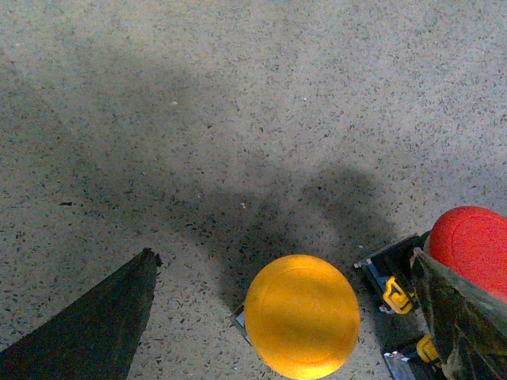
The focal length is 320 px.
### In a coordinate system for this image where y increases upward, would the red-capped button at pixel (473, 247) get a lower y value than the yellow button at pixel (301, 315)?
no

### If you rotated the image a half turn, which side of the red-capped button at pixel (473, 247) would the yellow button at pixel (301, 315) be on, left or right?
right

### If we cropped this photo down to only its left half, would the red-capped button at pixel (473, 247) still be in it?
no

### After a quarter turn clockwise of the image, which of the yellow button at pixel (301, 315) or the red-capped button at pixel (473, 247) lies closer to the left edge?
the yellow button

